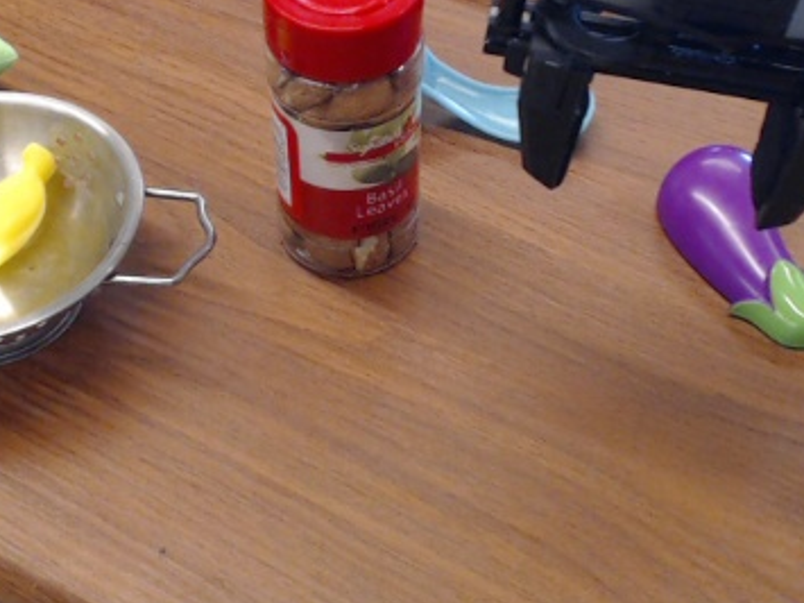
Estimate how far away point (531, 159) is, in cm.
34.6
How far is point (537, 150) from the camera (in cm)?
34.2
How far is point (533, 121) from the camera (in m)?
0.332
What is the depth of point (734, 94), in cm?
32.6
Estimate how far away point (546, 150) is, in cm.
34.1
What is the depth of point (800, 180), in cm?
33.3
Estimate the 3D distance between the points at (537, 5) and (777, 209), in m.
0.084
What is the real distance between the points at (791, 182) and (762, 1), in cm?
6.0
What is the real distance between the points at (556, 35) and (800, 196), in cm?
7.6
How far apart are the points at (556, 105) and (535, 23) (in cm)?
2.1
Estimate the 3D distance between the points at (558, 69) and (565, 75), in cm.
0.3
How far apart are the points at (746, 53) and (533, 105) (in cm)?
5.1
